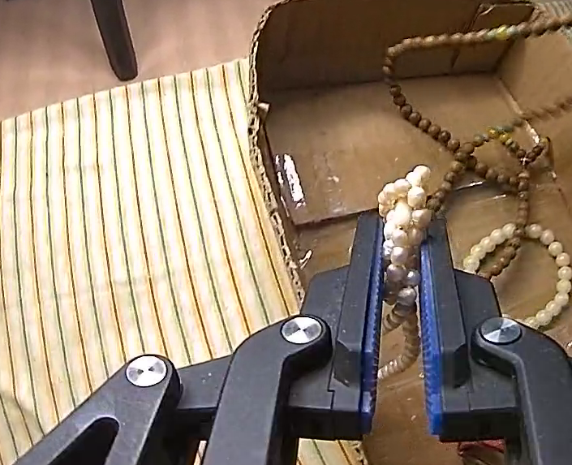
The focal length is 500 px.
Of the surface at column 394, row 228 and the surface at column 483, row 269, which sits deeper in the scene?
surface at column 483, row 269
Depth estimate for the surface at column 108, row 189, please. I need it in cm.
23.4
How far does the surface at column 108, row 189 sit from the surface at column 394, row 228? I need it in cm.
16.0
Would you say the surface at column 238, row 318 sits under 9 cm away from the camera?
No.
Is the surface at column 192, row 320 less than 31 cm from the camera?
Yes.
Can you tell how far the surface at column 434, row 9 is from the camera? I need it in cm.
23.0
